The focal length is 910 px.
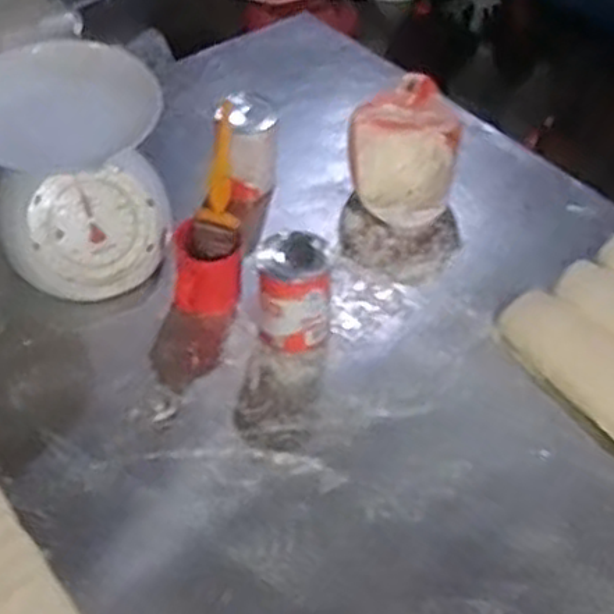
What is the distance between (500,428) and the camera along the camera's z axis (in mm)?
871

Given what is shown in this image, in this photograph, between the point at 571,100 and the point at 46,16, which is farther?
the point at 571,100

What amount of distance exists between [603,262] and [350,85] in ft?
1.483

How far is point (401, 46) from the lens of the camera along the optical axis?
251.4 centimetres

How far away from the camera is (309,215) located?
1.076 metres

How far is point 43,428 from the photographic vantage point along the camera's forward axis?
854mm

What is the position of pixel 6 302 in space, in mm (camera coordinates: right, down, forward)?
(-316, -4, 959)

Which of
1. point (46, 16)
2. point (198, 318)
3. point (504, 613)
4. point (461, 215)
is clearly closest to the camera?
point (504, 613)

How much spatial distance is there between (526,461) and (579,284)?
23.0 cm

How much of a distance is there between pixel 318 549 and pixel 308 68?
0.738 metres

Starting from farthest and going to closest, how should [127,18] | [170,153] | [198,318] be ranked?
[127,18], [170,153], [198,318]

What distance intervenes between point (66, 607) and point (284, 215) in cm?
52.4

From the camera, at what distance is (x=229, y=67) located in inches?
49.67

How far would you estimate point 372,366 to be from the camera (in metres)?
0.919

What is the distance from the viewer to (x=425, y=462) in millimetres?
840

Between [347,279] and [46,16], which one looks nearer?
[347,279]

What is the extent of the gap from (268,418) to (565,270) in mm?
374

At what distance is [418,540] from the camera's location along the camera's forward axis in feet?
2.580

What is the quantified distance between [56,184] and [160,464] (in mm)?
306

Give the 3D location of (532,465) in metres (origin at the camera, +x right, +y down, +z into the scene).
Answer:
(0.209, 0.147, 0.841)

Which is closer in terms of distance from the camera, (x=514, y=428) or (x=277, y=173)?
(x=514, y=428)

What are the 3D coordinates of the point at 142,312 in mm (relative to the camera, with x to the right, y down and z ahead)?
(-173, 6, 961)

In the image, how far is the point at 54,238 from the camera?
3.060 feet
